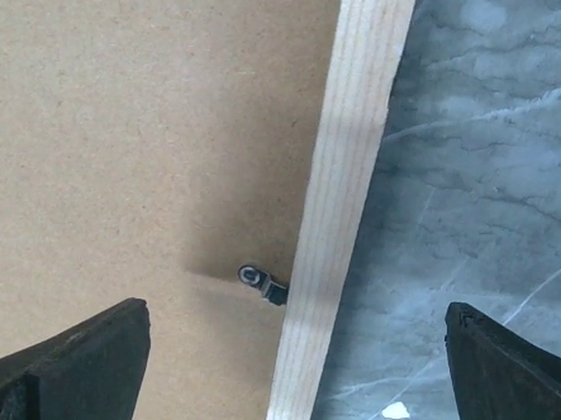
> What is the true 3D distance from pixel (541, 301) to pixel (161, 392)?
14.3 centimeters.
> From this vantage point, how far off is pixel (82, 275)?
19.3 centimeters.
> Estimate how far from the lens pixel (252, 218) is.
16.5 centimeters.
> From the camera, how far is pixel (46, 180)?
17.8 centimeters.
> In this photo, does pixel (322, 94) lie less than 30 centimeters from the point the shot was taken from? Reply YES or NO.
YES.
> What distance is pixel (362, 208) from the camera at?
14.5 centimeters.
